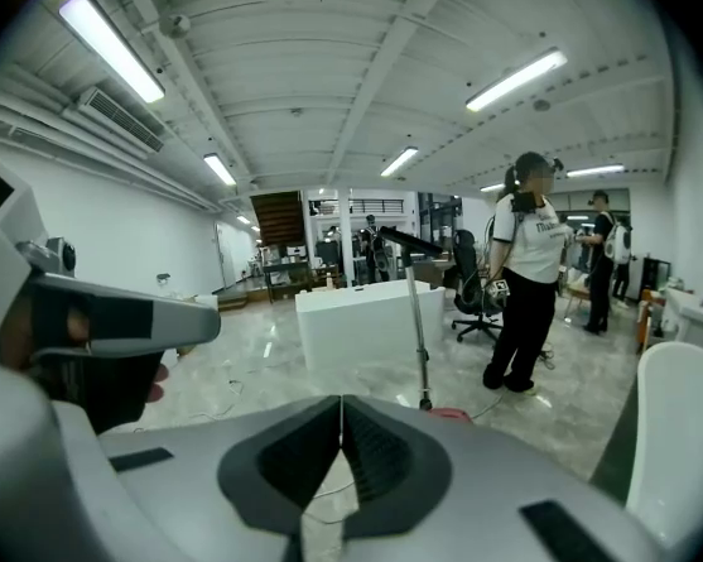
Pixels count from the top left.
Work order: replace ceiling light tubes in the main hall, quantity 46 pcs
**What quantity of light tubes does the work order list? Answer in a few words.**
46 pcs

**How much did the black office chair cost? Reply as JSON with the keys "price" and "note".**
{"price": null, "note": "The photo can't show what the chair cost."}

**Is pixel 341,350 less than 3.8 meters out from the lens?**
yes

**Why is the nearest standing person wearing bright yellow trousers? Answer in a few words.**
The trousers are black, not yellow.

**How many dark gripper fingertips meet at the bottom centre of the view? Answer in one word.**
Two

